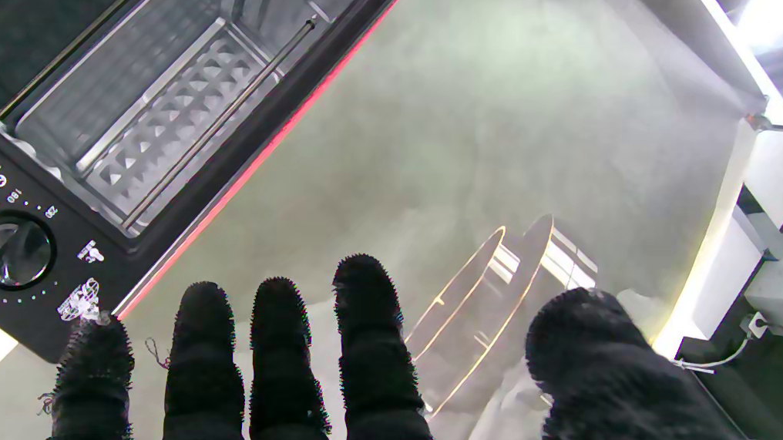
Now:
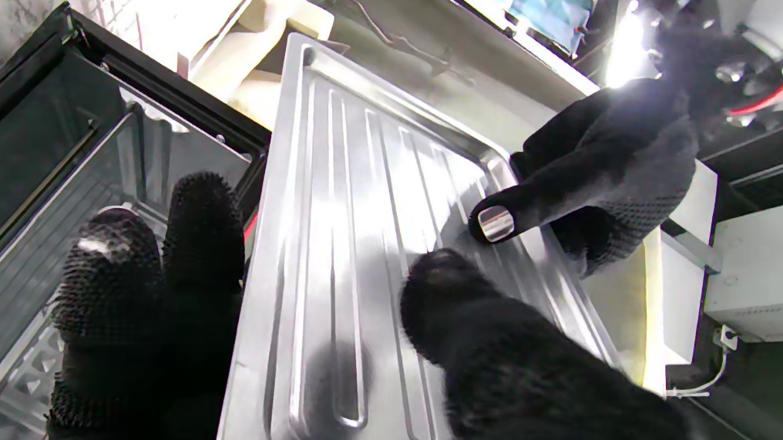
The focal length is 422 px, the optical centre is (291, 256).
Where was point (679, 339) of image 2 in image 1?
[705, 314]
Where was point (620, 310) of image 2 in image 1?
[667, 258]
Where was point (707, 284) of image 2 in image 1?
[760, 269]
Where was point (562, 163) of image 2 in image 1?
moved
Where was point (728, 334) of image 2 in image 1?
[758, 322]
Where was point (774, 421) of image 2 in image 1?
[767, 410]
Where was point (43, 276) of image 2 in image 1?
[134, 76]
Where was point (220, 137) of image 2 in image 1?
out of view
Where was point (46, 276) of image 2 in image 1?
[136, 78]
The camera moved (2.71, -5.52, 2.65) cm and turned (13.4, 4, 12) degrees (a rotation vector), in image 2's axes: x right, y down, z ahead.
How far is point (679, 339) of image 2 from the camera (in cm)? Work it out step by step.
Match in image 1: (705, 314)
Lens distortion: too large to triangulate
Estimated depth ≈ 189.8 cm
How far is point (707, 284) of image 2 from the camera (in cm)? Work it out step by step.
Match in image 1: (760, 269)
Lens distortion: too large to triangulate
Estimated depth ≈ 201.1 cm
